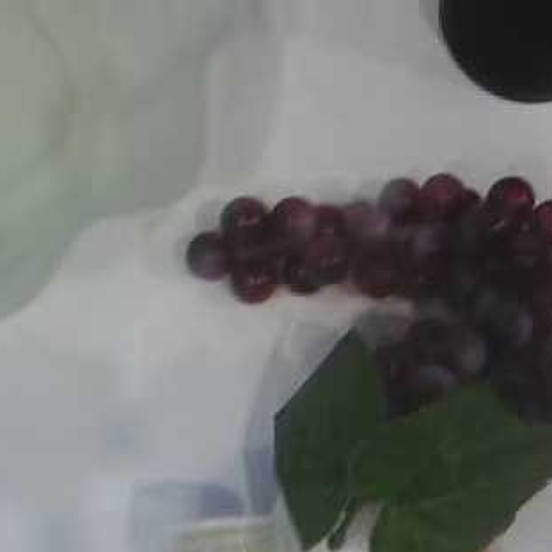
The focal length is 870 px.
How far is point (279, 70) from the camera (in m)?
0.36
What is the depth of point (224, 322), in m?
0.34
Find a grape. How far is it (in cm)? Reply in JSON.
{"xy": [206, 256], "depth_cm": 32.2}
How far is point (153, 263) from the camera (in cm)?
33.9
